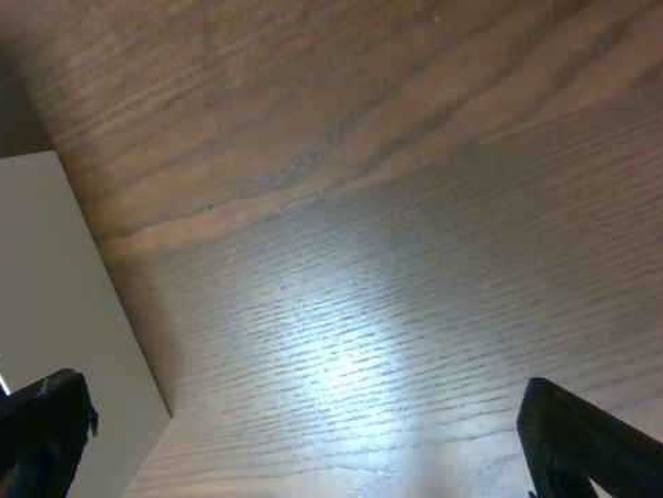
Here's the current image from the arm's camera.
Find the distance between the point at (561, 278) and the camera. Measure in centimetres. I'd estimate 23.6 centimetres.
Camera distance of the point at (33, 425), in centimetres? It's 7.3 centimetres away.
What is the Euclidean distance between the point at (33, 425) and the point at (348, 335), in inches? I'd say 7.8 inches.
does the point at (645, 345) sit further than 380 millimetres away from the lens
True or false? false
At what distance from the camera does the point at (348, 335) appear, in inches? I'd estimate 10.3 inches.
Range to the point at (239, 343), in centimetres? That's 27.2 centimetres.
